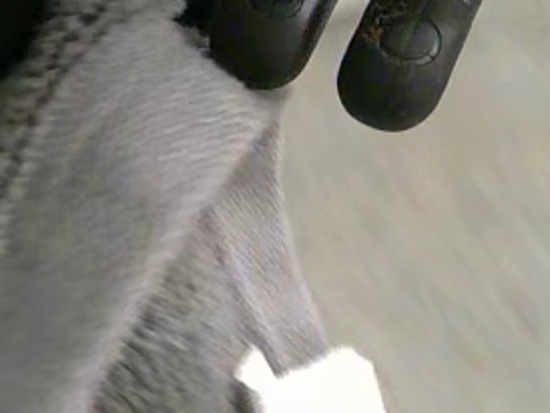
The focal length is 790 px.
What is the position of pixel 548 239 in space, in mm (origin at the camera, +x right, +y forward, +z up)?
(222, 699, -25)

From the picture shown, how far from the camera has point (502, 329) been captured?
0.671 metres

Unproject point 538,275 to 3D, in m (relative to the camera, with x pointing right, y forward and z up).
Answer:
(0.208, 0.685, -0.053)

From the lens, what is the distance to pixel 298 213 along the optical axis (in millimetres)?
775

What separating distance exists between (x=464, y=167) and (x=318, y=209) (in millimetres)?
138

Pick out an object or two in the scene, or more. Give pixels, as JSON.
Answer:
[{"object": "grey towel", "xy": [57, 237]}]

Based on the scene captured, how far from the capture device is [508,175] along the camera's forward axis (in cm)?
73.8

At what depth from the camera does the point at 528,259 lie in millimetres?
695

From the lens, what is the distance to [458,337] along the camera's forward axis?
67.7cm

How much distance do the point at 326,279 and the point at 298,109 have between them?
20.1 centimetres

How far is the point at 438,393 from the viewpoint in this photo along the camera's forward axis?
0.657m

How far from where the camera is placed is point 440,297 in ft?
2.288

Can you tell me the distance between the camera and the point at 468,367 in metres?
0.663
